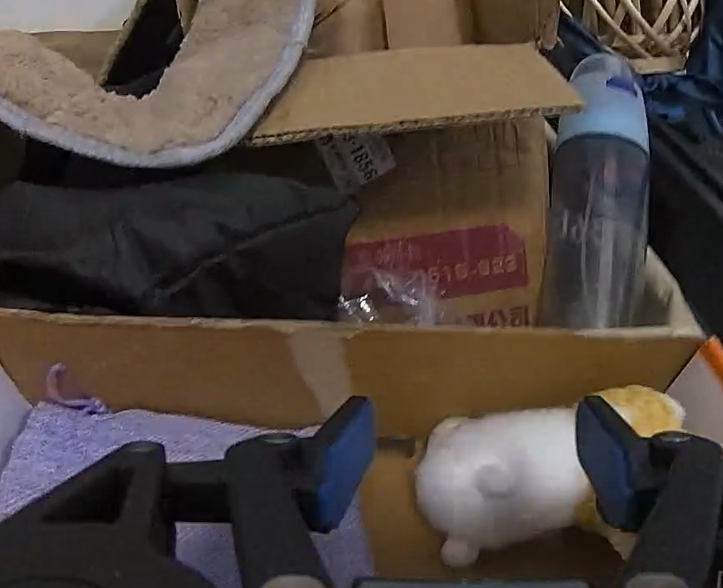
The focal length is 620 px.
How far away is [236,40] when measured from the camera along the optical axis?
13.36 inches

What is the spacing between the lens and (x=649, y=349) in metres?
0.260

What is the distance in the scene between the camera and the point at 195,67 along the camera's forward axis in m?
0.327

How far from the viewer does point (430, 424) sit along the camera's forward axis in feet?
0.876

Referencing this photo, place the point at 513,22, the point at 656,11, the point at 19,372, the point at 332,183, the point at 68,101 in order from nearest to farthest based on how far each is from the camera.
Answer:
the point at 19,372, the point at 68,101, the point at 332,183, the point at 513,22, the point at 656,11

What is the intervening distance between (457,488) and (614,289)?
0.216 m

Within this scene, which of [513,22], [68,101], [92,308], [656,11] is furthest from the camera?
[656,11]

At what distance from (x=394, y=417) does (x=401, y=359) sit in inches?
1.26

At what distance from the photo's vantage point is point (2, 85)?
0.940 ft

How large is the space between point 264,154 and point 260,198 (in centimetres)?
4.1

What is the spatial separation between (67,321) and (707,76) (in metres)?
0.656

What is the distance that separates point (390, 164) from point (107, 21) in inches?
18.10

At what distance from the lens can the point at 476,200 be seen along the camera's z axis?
0.391m

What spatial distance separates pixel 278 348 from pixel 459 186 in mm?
201

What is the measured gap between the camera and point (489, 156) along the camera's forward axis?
38.2cm

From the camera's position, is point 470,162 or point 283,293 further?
point 470,162

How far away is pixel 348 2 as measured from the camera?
1.854 feet

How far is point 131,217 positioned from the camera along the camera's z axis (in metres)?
0.250

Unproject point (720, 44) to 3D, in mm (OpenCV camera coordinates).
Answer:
(379, -271, 552)

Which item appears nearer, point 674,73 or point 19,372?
point 19,372

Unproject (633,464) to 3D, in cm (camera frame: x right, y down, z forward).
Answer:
(4.6, 3.0, 9.7)

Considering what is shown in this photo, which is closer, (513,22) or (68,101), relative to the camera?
(68,101)

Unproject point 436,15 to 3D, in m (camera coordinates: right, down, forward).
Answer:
(0.064, -0.266, 0.552)
